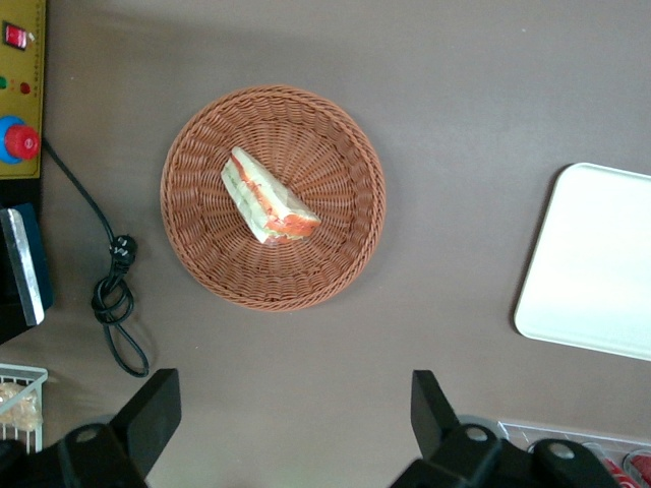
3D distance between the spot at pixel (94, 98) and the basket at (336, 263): 40 centimetres
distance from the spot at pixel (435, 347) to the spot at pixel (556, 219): 26 centimetres
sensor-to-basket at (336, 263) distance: 55 centimetres
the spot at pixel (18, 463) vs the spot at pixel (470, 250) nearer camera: the spot at pixel (18, 463)
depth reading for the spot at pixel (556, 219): 56 centimetres
